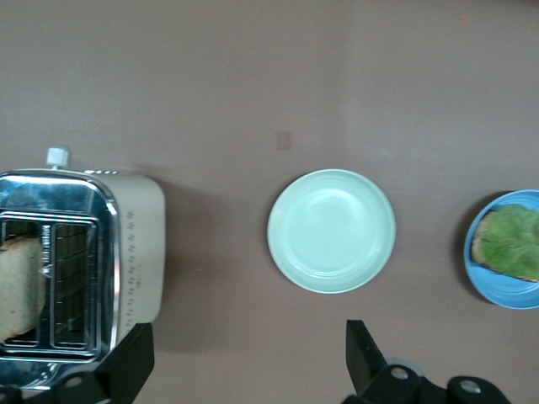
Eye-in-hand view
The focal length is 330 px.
Lining the jaws up with the mint-green plate located at column 332, row 219 requires a translation of 10.7 centimetres to the right and 0.8 centimetres up.
The approach-axis offset between the TCP and the mint-green plate located at column 332, row 219 is 36.6 centimetres.
Straight-line range from the fingertips to the toaster located at column 94, row 222: 26.0 centimetres.
